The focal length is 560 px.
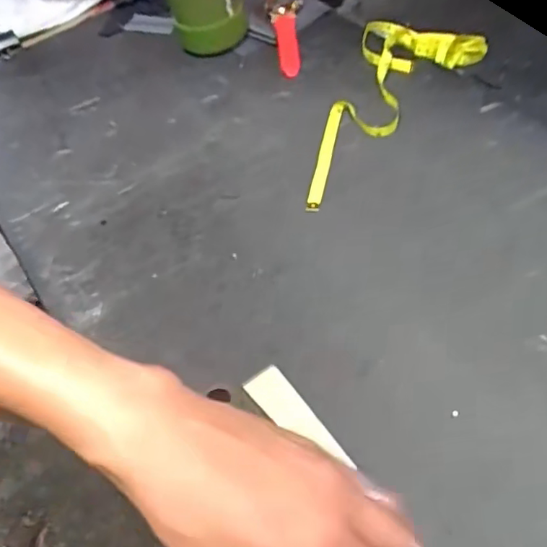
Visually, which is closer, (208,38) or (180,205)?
(180,205)

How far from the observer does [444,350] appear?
0.429m

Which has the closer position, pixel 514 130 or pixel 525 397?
pixel 525 397

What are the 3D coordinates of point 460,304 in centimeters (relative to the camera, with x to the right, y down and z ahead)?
(14.9, 2.5, 44.6)

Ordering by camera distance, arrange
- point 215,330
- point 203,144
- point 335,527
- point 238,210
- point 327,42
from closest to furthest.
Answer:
1. point 335,527
2. point 215,330
3. point 238,210
4. point 203,144
5. point 327,42

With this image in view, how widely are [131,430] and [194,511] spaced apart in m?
0.043

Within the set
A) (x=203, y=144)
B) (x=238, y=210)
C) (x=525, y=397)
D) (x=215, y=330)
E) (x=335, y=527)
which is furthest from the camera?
(x=203, y=144)

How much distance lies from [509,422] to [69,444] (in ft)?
0.958

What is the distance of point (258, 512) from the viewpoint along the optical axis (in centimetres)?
22.9

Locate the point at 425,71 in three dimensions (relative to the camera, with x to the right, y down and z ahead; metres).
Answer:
(0.181, -0.242, 0.672)

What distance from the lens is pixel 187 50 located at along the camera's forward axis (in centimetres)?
77.3

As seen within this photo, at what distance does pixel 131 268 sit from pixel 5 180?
0.784 feet

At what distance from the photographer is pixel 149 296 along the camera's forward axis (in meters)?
0.495

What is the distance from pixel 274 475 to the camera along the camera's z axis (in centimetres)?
23.9

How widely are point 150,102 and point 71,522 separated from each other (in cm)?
100.5

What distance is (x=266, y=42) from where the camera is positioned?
734 mm

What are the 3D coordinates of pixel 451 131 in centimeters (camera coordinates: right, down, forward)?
(18.8, -15.0, 59.5)

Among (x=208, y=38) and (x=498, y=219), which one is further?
(x=208, y=38)

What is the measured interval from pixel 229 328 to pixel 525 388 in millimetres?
227

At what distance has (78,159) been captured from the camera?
64.1 centimetres

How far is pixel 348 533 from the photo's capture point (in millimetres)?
242

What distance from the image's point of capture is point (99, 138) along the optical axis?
2.192 ft

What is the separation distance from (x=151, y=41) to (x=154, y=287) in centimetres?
47.6
